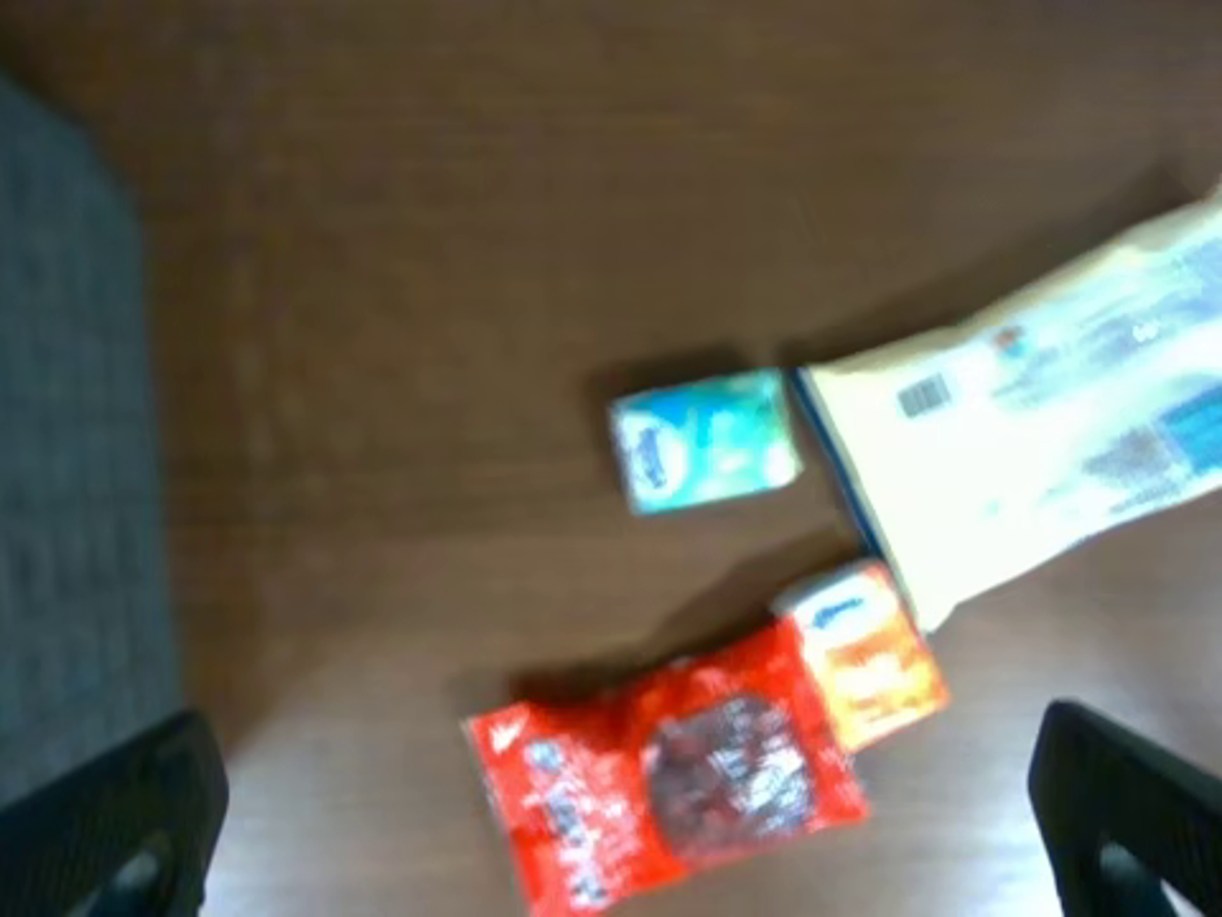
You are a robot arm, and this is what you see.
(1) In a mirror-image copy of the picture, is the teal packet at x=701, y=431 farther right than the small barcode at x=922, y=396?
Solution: Yes.
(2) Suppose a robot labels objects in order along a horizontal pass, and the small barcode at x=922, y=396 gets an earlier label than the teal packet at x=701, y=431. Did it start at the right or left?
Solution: Right.
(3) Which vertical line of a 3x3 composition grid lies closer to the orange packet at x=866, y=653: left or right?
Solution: Right.
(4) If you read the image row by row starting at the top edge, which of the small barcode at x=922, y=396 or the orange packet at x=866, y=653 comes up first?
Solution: The small barcode.
